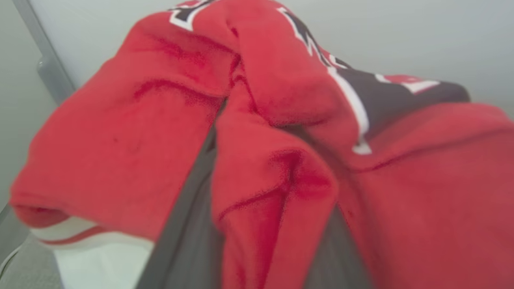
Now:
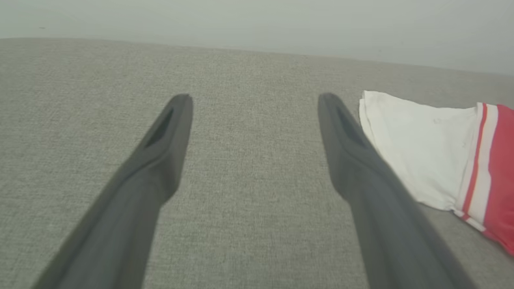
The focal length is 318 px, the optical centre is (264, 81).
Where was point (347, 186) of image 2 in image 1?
moved
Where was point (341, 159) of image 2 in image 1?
moved
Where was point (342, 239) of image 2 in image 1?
out of view
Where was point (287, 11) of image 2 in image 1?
[489, 46]
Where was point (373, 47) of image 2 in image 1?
out of view
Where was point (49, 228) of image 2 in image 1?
out of view
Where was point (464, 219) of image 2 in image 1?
out of view
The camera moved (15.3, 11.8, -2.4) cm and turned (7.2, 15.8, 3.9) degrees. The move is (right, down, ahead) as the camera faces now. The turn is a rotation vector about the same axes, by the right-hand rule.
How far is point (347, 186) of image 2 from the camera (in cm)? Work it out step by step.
Same point in image 1: it moved, so can't triangulate
Depth by eye ≈ 7.9 cm
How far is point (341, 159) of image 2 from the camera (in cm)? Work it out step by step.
Same point in image 1: it moved, so can't triangulate
Depth by eye ≈ 8.1 cm
